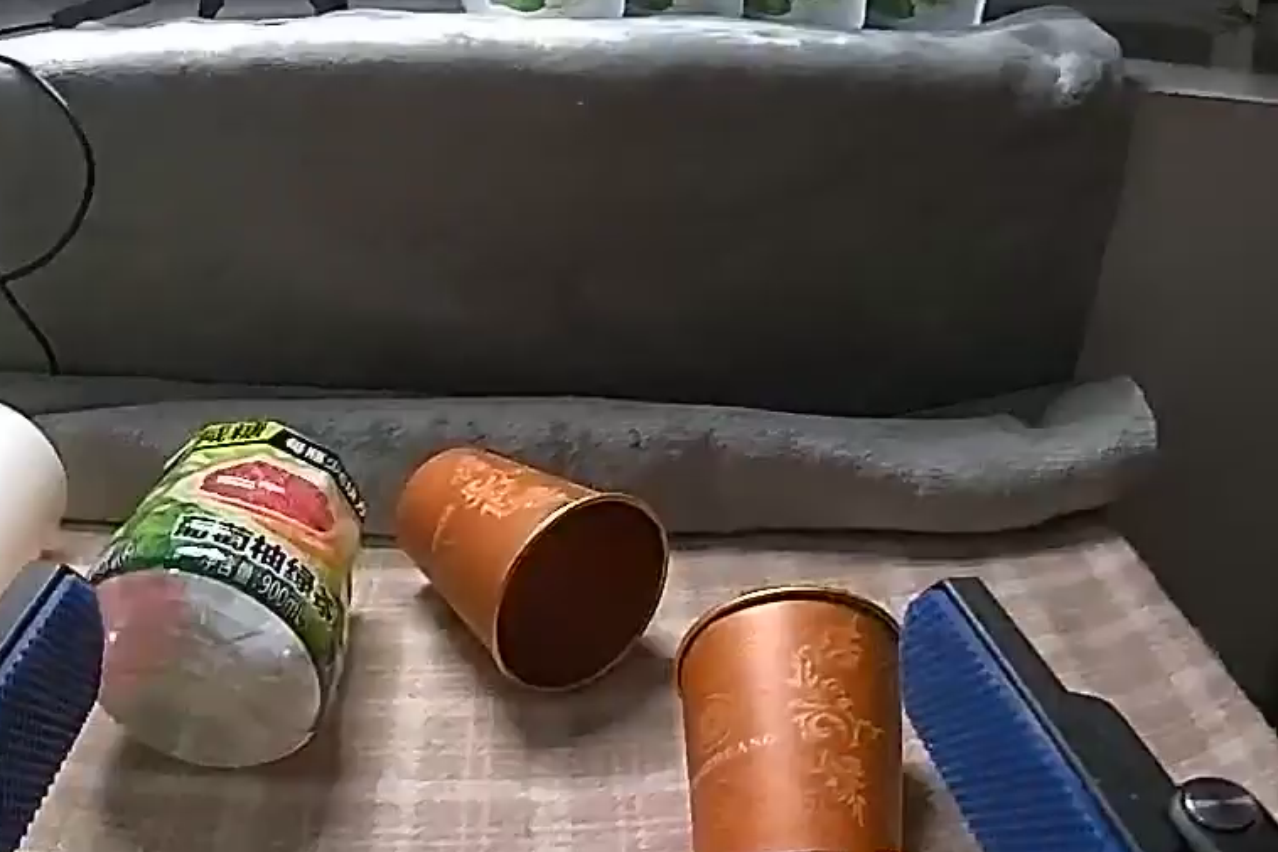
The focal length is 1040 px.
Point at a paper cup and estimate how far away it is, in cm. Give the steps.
Pixel: (567, 571)
Edge pixels: (396, 534), (652, 615)
Span in pixels = √((652 − 396)² + (615 − 534)²) = 269 px
Physical span ≈ 9.7 cm
Depth = focal length × physical span / span in pixels = 1040 × 9.7 / 269 = 37.5 cm
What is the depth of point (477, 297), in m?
0.439
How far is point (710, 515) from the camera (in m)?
0.407
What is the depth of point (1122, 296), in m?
0.420
